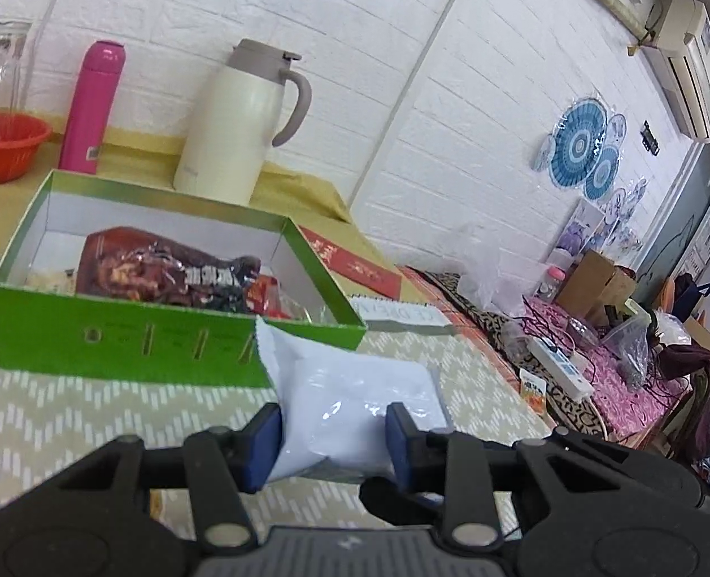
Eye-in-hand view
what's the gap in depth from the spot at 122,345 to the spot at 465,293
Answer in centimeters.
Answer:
About 73.5 centimeters
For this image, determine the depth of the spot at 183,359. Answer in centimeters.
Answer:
About 26.8 centimeters
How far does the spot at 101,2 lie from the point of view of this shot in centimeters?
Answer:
About 42.7 centimeters
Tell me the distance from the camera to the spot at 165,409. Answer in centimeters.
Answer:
About 25.6 centimeters
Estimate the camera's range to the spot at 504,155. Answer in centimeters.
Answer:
About 99.9 centimeters
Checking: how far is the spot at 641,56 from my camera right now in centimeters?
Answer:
About 102.0 centimeters
